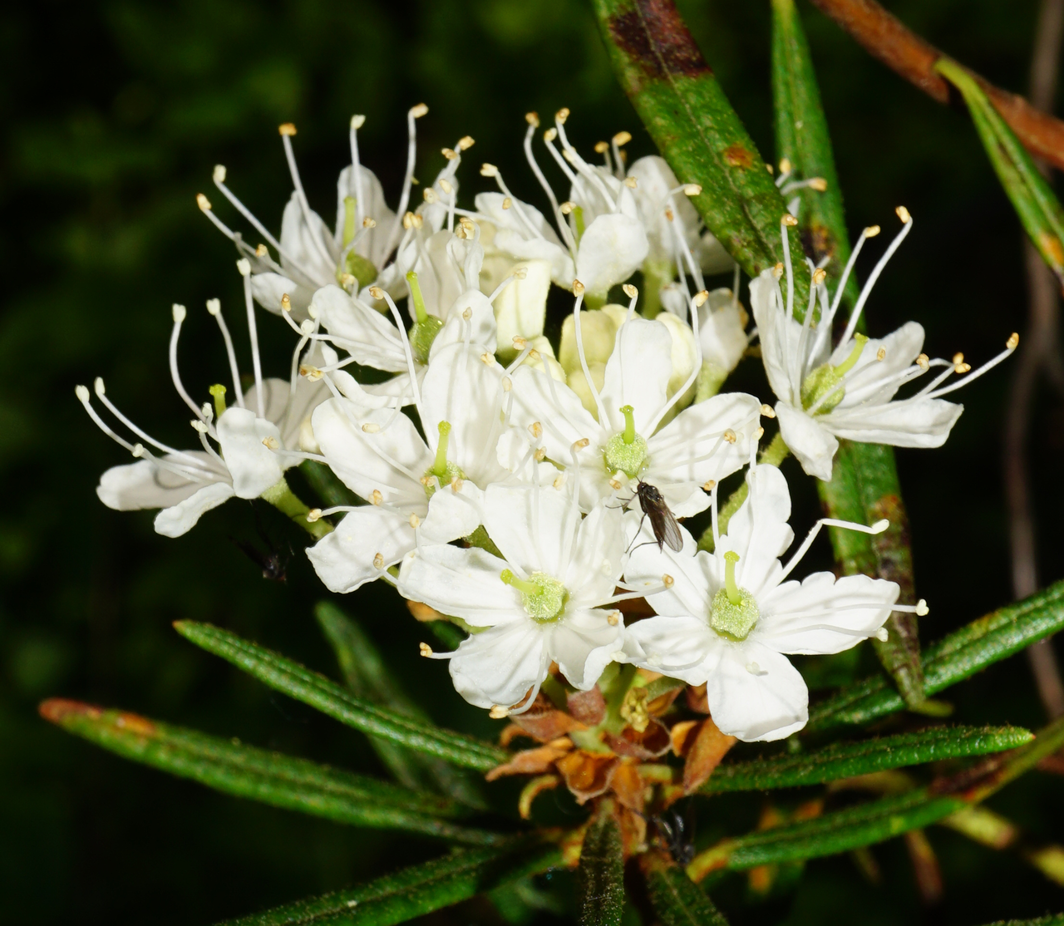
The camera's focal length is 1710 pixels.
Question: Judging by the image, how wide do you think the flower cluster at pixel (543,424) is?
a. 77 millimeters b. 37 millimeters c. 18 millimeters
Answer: b.

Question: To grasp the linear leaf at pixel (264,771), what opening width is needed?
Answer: 3 millimeters

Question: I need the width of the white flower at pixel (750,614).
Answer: 14 millimeters

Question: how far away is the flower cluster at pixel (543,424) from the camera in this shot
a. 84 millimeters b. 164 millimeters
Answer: a.

